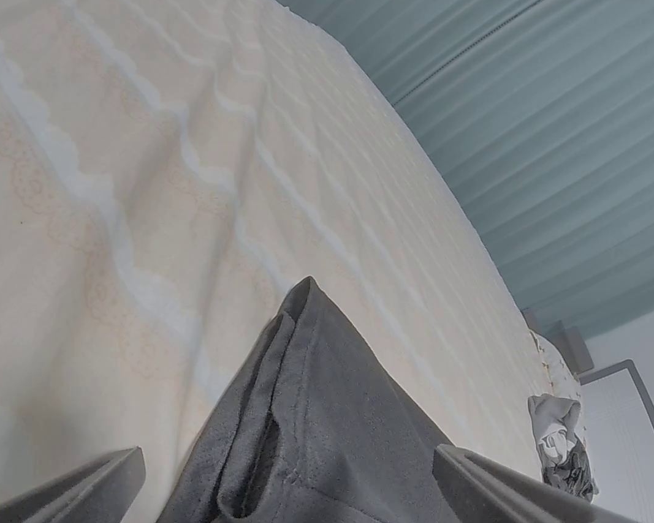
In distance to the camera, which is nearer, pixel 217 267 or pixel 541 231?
pixel 217 267

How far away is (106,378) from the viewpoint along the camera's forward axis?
83 millimetres

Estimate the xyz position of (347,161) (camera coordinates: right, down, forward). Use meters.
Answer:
(0.025, -0.118, 0.374)

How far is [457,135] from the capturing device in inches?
57.99

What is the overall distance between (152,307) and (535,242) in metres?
1.871

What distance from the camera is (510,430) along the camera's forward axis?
444 mm

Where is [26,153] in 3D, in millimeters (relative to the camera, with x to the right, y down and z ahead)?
(-117, -48, 90)

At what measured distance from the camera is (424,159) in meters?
1.031

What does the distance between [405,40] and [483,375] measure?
60.28 inches

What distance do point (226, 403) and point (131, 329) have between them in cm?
4.7

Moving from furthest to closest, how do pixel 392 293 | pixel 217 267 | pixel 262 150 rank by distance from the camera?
1. pixel 392 293
2. pixel 262 150
3. pixel 217 267

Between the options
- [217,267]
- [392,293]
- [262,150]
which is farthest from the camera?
[392,293]

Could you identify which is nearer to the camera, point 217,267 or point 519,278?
point 217,267

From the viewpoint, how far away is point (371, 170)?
0.434 meters

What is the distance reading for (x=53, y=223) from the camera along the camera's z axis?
0.090 metres

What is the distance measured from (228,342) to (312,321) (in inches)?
1.82

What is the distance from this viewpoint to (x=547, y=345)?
129.6 cm

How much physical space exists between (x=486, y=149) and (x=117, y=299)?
170.2 centimetres

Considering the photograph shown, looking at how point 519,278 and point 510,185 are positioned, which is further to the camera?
point 519,278

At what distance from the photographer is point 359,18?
135.9 cm

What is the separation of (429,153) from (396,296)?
56.91 inches

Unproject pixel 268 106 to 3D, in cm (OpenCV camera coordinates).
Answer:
(-5.2, -14.9, 28.6)

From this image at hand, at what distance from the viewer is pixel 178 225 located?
14.0 cm
